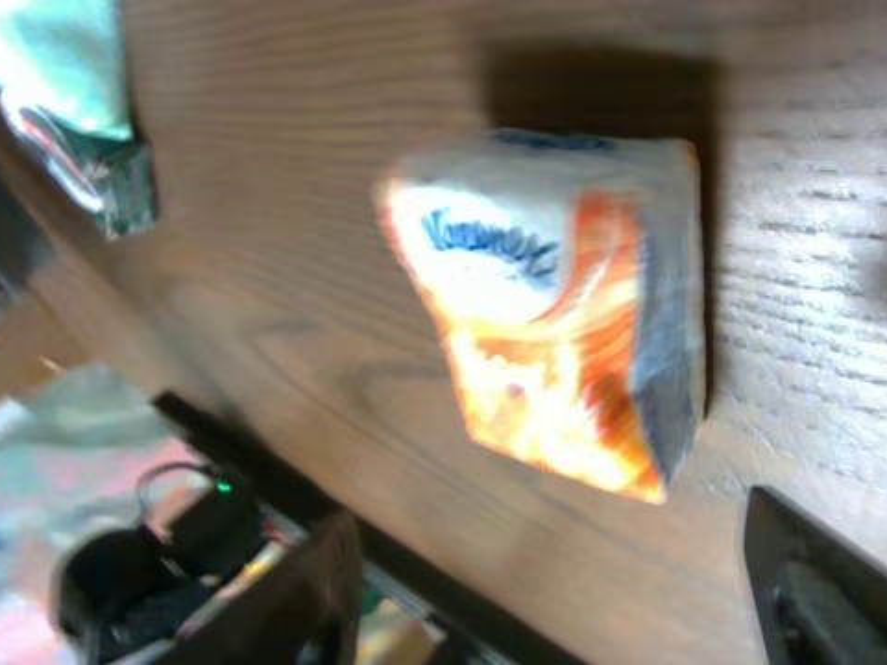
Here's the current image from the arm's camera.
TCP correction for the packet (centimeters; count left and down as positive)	(-0.1, -4.8)
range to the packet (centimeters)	9.1
